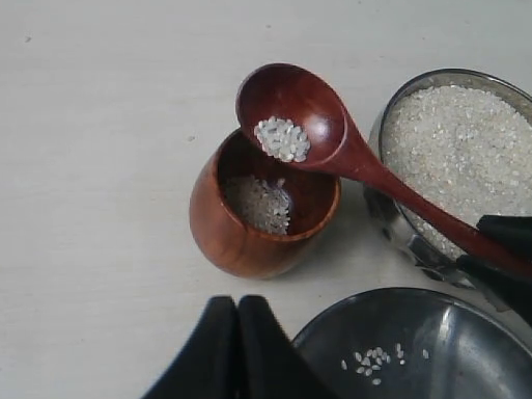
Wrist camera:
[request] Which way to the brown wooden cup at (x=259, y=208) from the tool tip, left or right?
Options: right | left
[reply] right
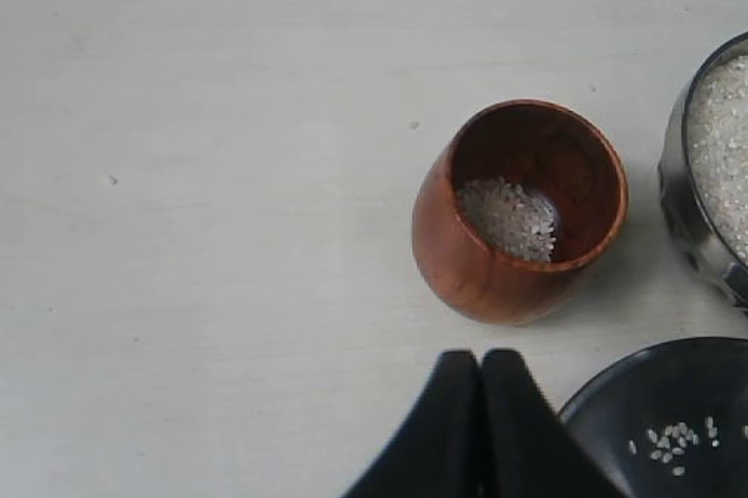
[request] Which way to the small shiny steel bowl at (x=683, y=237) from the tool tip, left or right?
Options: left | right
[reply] right
